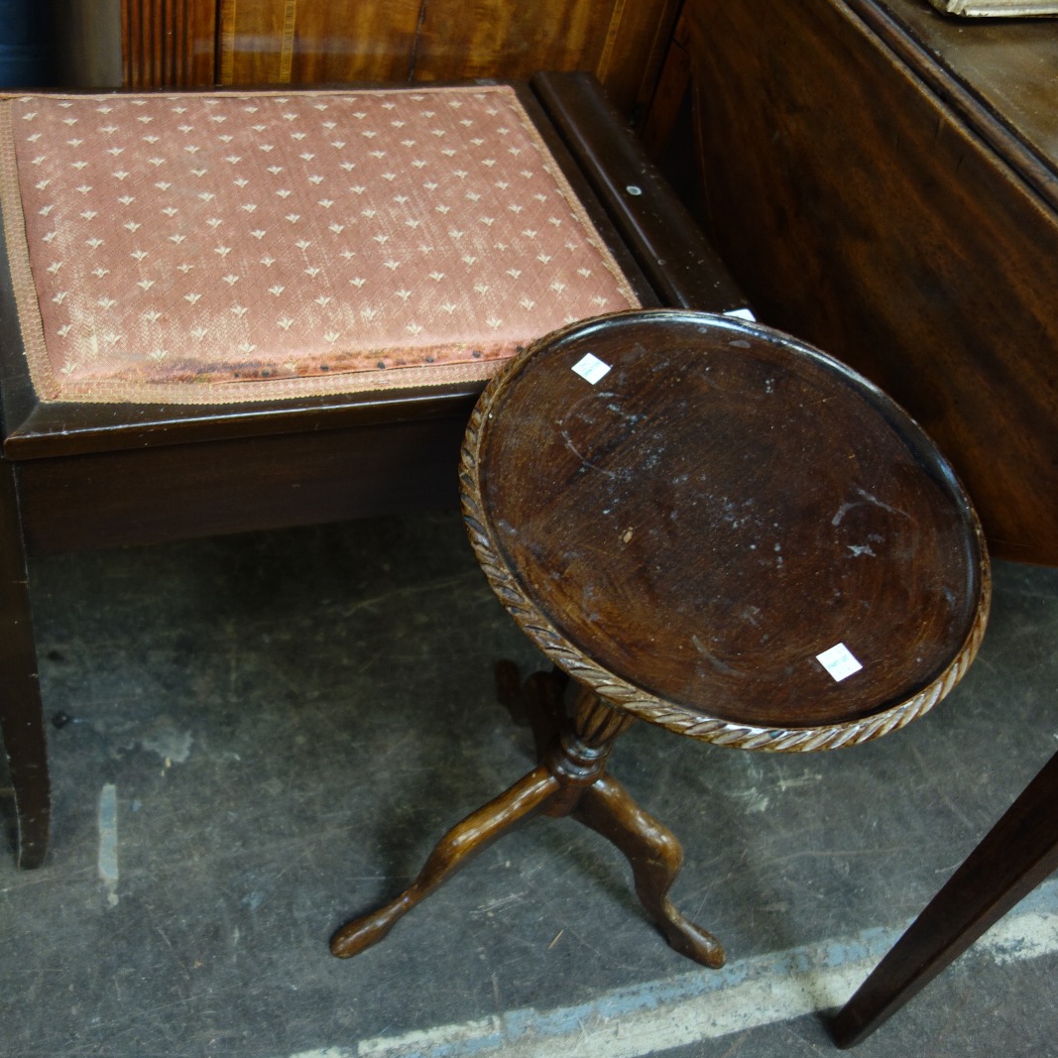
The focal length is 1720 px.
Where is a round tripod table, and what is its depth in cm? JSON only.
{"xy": [702, 566], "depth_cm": 103.2}
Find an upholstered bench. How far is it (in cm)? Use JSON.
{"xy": [230, 306], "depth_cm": 108.0}
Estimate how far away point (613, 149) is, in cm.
127.4
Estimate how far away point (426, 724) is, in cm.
146.7
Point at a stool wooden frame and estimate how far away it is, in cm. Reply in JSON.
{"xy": [167, 447], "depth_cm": 105.5}
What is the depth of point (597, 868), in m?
1.390
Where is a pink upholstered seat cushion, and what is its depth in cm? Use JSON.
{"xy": [289, 240], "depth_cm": 113.3}
